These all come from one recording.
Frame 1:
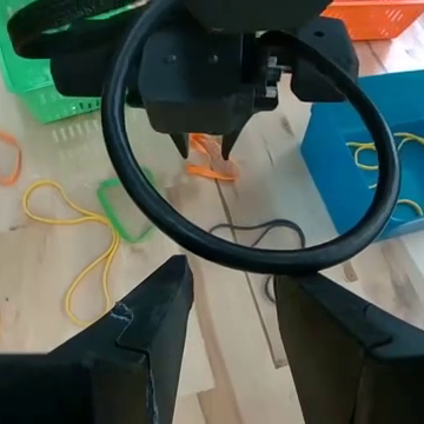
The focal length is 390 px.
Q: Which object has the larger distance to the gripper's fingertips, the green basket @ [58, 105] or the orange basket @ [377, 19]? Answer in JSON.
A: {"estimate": "orange basket"}
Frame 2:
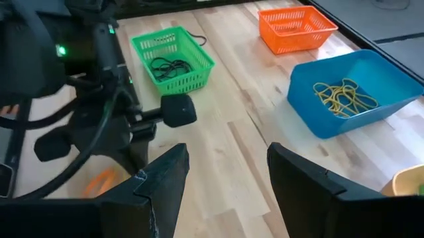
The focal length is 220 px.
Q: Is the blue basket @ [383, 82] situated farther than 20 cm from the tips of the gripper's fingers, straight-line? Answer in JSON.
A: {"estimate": true}
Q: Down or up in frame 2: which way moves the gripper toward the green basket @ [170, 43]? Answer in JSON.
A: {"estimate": "up"}
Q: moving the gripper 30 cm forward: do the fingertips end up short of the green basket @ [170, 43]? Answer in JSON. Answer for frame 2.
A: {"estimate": true}
